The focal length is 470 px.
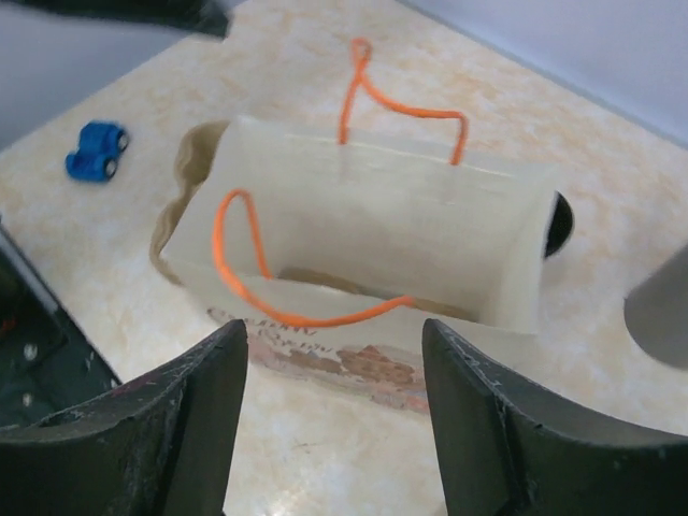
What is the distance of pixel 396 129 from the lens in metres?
0.660

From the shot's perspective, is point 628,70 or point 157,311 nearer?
point 157,311

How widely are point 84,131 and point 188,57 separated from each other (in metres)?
0.224

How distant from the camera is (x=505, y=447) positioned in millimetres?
73

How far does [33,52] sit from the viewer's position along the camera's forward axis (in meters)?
0.699

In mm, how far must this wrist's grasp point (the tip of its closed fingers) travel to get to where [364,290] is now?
348

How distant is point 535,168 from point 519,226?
5.2 cm

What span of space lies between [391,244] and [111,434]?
342mm

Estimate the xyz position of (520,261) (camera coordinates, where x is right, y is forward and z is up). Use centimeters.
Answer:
(11.4, 29.8, -0.2)

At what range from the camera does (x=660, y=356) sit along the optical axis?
47.6cm

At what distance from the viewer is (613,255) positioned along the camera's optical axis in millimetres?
545

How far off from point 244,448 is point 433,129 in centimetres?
47.6

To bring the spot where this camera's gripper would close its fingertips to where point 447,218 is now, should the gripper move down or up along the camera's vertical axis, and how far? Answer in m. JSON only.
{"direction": "up", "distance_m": 0.050}

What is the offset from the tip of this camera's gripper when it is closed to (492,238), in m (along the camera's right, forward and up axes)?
(0.112, 0.191, 0.036)

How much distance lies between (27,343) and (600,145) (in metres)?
0.757

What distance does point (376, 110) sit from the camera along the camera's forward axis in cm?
68.1

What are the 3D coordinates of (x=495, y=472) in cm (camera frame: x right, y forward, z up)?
(2.6, 7.8, -3.6)

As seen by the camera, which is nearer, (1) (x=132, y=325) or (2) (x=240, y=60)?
(1) (x=132, y=325)

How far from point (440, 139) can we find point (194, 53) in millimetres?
438

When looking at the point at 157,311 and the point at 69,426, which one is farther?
the point at 157,311

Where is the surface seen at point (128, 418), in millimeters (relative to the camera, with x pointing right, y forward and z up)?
(-33, 71, -25)

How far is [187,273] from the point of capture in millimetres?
276

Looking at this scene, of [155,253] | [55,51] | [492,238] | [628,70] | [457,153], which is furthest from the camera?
[55,51]

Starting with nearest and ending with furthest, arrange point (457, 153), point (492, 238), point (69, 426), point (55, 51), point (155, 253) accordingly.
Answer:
point (69, 426) < point (457, 153) < point (492, 238) < point (155, 253) < point (55, 51)

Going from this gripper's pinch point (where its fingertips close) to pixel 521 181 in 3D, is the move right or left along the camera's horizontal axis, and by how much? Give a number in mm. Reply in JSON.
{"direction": "right", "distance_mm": 111}

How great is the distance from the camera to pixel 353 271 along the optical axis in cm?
46.4

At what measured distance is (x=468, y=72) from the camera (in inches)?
27.90
